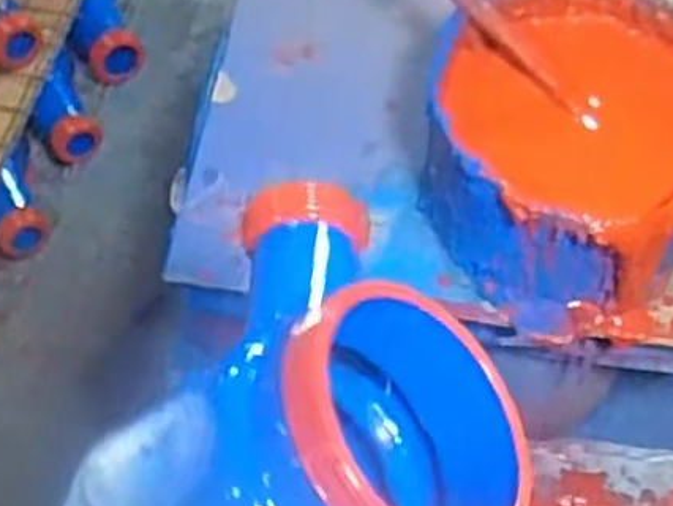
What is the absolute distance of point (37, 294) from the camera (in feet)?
3.05

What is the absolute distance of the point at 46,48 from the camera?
2.973 ft

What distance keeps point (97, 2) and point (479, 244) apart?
51.5 cm

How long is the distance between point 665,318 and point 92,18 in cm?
58.2

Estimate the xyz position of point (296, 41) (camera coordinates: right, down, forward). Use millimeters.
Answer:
(-23, -130, 712)

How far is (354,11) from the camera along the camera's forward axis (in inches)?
28.28

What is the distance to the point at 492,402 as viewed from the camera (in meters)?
0.33

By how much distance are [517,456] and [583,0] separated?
1.232 feet

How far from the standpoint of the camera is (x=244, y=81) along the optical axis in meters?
0.70

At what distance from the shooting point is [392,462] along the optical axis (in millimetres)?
346

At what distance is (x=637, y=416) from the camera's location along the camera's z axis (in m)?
0.83

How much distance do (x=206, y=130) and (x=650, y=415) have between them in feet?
1.33

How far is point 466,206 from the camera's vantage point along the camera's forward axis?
0.59m

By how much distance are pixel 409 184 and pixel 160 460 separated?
0.40m

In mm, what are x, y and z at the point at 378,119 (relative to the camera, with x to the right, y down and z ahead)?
(26, -80, 681)

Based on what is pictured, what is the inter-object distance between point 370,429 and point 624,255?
249 millimetres

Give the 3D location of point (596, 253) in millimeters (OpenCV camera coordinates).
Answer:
(132, 0, 553)

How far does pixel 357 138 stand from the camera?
0.67m
